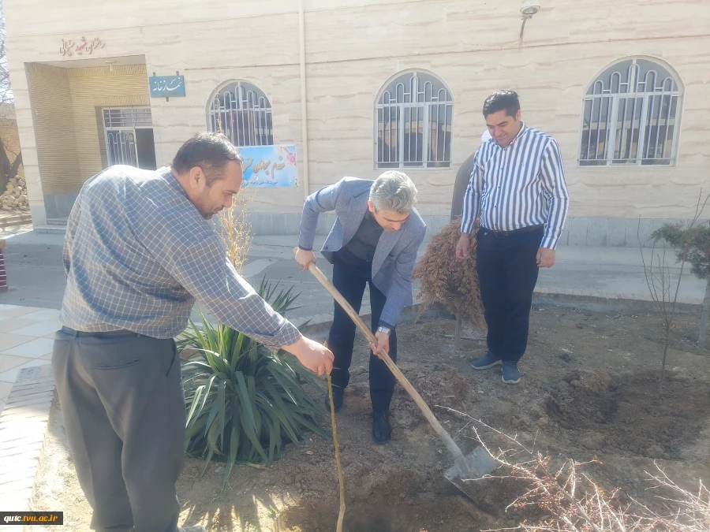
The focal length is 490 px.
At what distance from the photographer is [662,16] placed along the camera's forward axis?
25.4 ft

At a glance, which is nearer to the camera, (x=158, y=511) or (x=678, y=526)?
(x=678, y=526)

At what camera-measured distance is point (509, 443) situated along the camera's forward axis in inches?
115

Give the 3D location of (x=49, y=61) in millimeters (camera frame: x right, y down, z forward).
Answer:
(-6744, -4525, 10758)

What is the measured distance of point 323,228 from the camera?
1015cm

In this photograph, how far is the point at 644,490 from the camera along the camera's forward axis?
2482mm

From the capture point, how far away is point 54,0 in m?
10.4

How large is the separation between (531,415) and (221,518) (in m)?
2.01

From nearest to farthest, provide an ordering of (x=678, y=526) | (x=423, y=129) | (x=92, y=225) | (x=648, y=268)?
(x=678, y=526) < (x=92, y=225) < (x=648, y=268) < (x=423, y=129)

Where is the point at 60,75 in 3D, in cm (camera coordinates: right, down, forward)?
(-717, -464, 1186)

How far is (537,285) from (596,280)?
3.56 ft

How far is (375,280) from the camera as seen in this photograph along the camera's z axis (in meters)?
2.93

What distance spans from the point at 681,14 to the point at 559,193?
6.67 meters

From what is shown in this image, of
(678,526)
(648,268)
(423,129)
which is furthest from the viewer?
(423,129)

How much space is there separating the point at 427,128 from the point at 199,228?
8.04 metres

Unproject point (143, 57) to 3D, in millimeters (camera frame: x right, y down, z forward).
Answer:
(-4568, -4491, 10516)

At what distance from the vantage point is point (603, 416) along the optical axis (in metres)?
3.26

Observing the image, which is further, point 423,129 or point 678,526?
point 423,129

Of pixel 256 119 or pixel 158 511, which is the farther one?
pixel 256 119

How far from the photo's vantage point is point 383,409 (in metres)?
3.04

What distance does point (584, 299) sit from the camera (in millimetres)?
5383

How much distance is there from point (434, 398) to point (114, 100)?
12023 millimetres

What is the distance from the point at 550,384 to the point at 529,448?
91 cm
